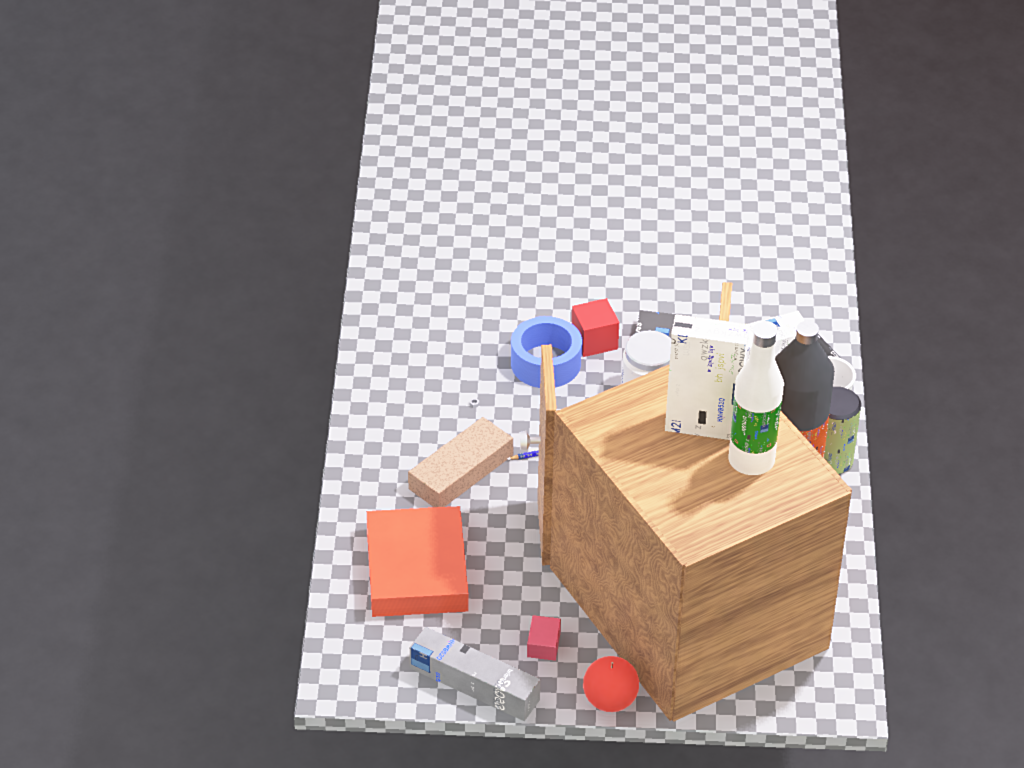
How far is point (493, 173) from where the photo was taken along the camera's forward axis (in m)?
4.45

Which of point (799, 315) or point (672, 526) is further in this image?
point (799, 315)

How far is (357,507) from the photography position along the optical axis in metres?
3.93

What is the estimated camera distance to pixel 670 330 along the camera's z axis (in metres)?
4.16

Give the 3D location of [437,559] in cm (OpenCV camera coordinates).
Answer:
(-10.3, 24.2, 381.5)

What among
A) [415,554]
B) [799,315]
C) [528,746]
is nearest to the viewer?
[415,554]

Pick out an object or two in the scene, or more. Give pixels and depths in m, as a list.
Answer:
- box (460, 463): 3.945 m
- bottle (757, 405): 3.469 m

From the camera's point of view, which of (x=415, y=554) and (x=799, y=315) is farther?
(x=799, y=315)

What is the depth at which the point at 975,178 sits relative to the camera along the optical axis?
548.9 cm

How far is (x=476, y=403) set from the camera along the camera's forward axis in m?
4.07

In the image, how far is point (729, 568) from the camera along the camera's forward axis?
350.3cm

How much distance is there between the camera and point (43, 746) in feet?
14.69

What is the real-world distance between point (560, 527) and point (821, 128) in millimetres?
1078

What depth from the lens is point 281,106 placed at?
18.456 ft

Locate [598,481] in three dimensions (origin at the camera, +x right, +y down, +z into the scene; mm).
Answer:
(112, 126, 3590)

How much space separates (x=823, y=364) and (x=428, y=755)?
1088mm

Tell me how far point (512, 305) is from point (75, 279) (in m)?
1.32

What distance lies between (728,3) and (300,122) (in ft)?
3.78
